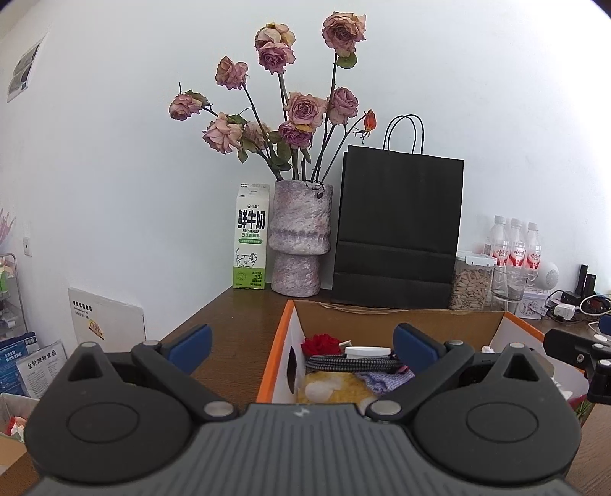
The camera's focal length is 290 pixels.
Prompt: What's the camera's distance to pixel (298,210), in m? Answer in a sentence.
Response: From the lens, pixel (298,210) is about 0.562 m away.

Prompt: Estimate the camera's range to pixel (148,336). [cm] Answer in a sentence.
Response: Measured from the camera, pixel (148,336) is 81.2 cm away.

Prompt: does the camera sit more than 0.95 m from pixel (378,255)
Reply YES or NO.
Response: NO

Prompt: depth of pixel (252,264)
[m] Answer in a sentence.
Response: Pixel (252,264) appears at a camera distance of 0.621 m.

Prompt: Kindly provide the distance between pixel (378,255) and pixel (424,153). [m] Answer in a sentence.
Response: Measured in 3D, the distance from pixel (378,255) to pixel (424,153) is 0.290 m.

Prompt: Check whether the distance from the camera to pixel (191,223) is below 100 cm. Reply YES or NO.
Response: YES

